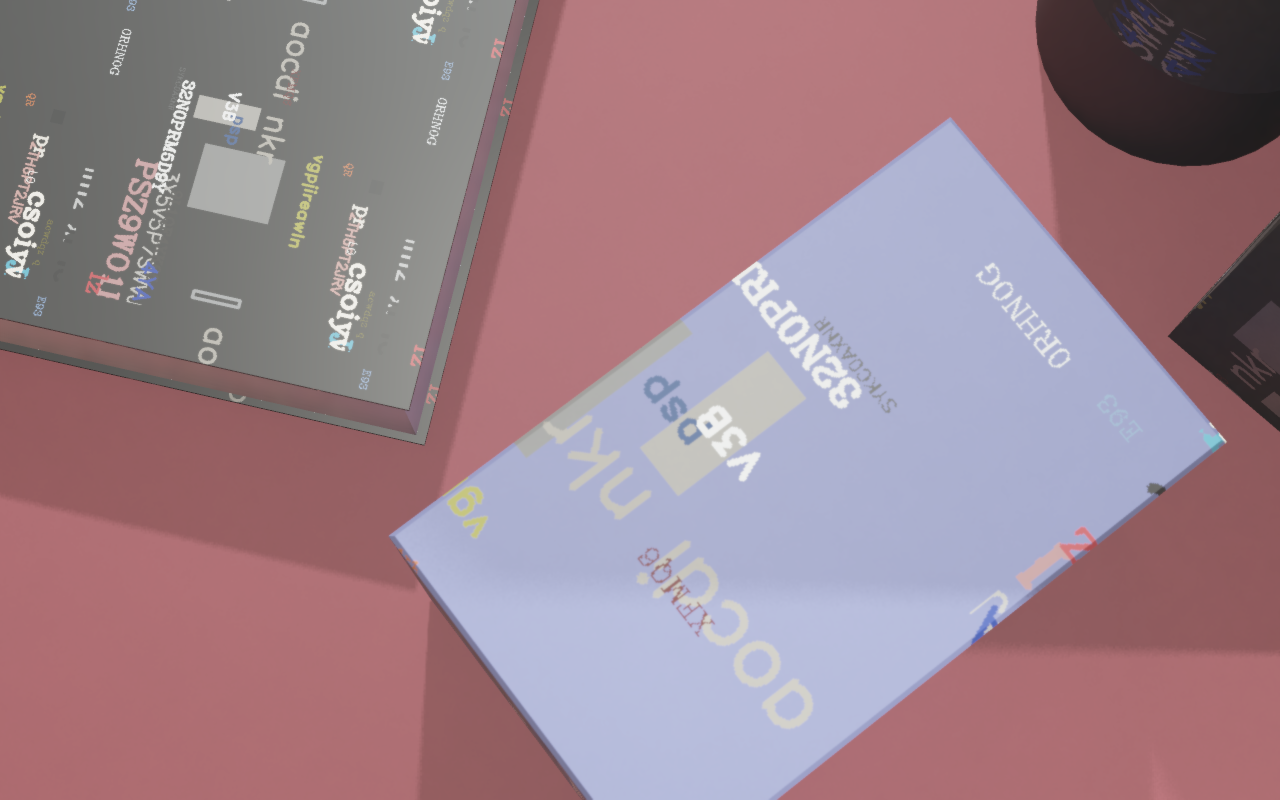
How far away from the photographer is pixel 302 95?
39.1cm

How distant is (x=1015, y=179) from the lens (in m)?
0.422

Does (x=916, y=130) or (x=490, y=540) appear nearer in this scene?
(x=490, y=540)

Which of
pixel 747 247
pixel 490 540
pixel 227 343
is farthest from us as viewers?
pixel 747 247

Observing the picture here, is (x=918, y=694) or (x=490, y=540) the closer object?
(x=490, y=540)

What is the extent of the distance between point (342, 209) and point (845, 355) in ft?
0.344

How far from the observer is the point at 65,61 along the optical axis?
0.392 metres

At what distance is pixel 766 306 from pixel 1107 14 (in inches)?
3.84

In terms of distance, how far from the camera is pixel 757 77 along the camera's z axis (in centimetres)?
42.6

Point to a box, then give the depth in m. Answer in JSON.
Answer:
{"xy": [806, 491], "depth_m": 0.331}

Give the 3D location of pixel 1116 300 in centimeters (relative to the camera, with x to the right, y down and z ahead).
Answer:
(9.5, -2.0, 41.6)

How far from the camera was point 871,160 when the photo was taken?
1.386 ft

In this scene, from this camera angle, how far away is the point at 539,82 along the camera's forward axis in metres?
0.426

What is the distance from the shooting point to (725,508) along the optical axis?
1.085 ft

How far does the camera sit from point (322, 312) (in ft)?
1.251

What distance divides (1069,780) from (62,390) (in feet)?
0.686

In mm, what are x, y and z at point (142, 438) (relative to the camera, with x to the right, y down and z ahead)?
(-97, 8, 408)

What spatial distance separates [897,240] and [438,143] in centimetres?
9.6
